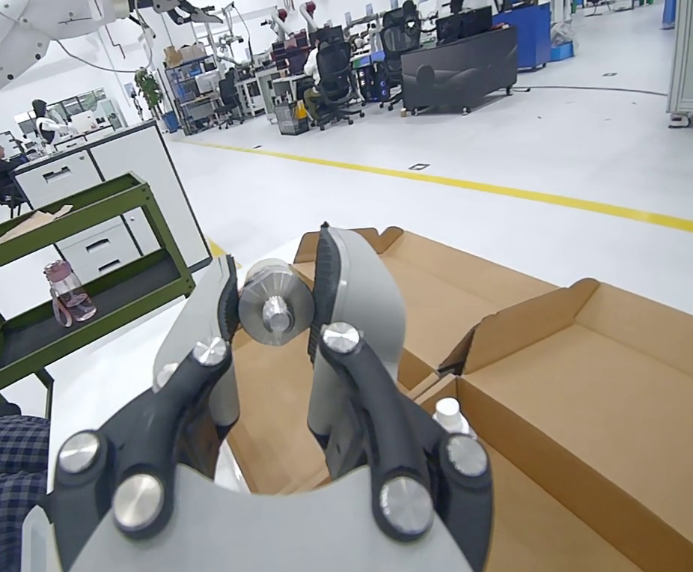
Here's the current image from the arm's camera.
Point column 647, row 61 sits 369 cm from the camera.
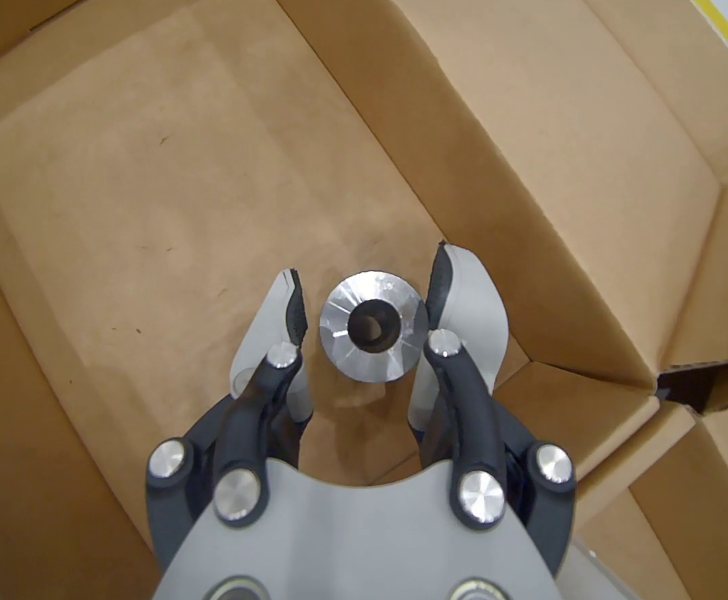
Point column 203, row 385 sits 16 cm from the camera.
